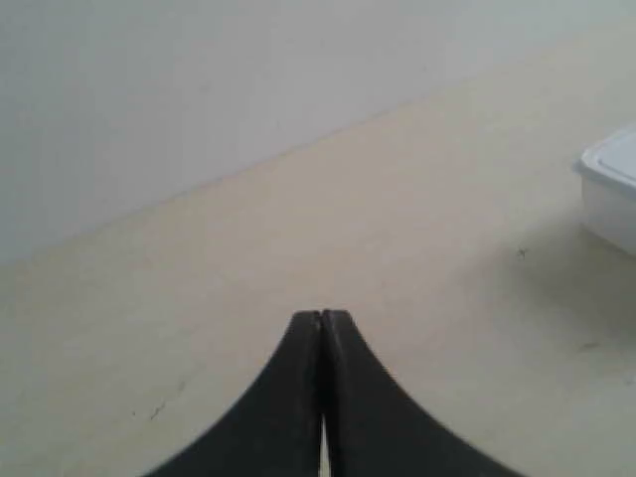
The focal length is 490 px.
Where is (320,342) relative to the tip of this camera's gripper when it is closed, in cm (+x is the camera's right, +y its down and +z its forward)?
(-0.1, -0.7, -2.2)

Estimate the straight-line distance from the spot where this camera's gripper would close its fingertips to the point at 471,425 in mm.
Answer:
217

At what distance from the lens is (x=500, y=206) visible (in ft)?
1.571

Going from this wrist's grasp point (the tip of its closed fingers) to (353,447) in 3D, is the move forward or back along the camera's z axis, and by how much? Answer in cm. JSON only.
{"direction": "back", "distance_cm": 5.5}

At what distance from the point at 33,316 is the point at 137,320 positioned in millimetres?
135

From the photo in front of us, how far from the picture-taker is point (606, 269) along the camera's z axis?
0.375 metres

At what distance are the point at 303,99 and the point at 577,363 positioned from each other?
1.640ft

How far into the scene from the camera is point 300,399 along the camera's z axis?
0.255 feet

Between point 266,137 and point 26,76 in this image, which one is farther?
point 266,137

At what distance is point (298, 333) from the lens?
101mm

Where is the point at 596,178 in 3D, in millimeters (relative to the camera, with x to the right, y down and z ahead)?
(217, -29, 382)

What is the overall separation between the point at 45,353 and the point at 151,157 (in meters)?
0.284

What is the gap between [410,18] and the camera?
711 mm

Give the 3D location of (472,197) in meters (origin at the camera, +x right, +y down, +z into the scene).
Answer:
(0.161, -0.020, 0.504)

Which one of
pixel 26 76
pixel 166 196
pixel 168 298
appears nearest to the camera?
pixel 168 298

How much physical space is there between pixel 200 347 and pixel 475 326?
0.724ft

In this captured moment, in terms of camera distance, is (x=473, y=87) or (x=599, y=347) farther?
(x=473, y=87)

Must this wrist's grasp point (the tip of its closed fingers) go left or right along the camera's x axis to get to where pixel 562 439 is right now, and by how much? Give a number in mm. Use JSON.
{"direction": "right", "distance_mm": 135}

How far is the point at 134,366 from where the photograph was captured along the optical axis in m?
0.409

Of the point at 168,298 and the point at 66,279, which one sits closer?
the point at 168,298

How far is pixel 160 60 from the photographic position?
0.604m

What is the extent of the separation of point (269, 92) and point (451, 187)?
0.291 meters

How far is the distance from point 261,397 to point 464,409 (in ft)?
0.860

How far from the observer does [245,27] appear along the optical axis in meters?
0.627

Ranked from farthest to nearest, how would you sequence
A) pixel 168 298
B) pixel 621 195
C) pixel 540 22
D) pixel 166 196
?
1. pixel 540 22
2. pixel 166 196
3. pixel 168 298
4. pixel 621 195

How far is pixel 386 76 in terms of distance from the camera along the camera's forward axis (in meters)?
0.734

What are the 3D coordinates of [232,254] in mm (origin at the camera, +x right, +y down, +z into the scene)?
(-90, 41, 519)
